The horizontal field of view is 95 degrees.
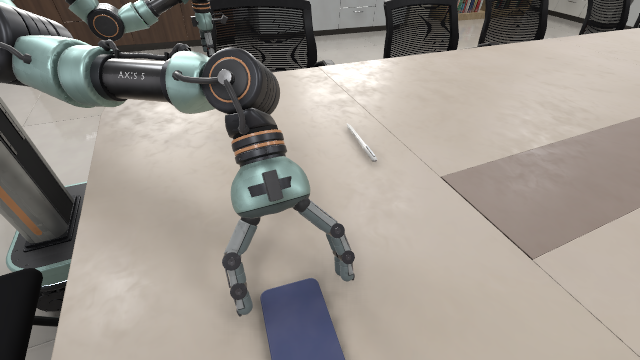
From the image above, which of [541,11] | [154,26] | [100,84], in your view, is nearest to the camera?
[100,84]

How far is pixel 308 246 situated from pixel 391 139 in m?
0.335

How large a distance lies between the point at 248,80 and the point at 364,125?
1.381 ft

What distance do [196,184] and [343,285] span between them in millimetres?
304

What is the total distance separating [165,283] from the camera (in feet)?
1.224

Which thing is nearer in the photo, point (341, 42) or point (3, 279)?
point (3, 279)

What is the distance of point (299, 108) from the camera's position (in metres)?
0.731

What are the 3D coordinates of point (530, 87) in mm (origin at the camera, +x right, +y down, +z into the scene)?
(637, -280, 893)

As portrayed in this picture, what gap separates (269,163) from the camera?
12.56 inches

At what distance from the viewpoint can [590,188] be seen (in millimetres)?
550

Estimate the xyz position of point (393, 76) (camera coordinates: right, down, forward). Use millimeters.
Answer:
(226, -319, 910)

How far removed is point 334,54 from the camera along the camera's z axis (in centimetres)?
323.5

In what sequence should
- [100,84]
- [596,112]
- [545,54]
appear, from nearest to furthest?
[100,84] < [596,112] < [545,54]

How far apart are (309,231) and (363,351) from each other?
17.6 cm

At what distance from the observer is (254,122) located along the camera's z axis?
0.311 meters

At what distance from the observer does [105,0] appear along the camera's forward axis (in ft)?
8.723

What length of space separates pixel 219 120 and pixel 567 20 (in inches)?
264.42

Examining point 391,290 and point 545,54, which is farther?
point 545,54

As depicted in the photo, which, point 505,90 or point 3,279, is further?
point 505,90

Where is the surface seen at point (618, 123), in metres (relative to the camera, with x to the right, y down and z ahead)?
(0.754, -0.143, 0.746)

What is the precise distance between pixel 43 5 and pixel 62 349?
136.37 inches

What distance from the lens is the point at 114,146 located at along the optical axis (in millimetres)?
582

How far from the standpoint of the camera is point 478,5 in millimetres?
4656
